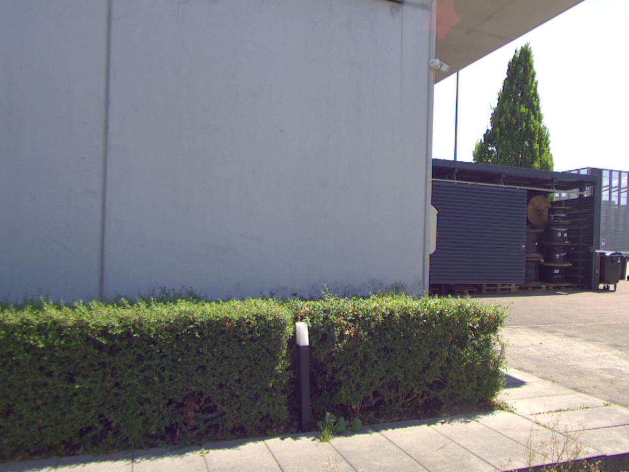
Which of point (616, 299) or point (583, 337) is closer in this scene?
point (583, 337)

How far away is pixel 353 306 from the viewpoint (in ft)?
13.2

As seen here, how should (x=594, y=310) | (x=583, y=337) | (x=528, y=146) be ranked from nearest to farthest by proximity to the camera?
1. (x=583, y=337)
2. (x=594, y=310)
3. (x=528, y=146)

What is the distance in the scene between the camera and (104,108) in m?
4.42

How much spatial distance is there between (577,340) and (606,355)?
95 centimetres

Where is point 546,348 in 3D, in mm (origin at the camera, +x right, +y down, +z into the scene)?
(3009, 1411, 6616)

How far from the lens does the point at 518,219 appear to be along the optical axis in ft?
50.6

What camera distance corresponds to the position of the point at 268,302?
414 cm

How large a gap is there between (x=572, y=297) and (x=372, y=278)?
1061 centimetres

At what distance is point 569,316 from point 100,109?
8774 mm

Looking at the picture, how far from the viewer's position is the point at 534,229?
17.2 metres

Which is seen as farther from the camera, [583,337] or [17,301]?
[583,337]

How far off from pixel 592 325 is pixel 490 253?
21.3 feet

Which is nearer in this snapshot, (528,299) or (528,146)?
(528,299)

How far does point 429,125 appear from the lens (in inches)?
220

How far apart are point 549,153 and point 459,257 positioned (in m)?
10.1

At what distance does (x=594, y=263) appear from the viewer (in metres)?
16.3

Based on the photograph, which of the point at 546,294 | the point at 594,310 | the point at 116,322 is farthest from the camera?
the point at 546,294

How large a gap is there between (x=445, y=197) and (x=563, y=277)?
5891 mm

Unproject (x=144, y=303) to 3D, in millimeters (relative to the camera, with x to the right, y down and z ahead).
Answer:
(-1186, 453, 3751)

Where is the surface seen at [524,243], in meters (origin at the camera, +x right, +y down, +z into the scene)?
(6.65, 0.22, 16.25)

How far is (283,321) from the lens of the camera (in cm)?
363

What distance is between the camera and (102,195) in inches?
173
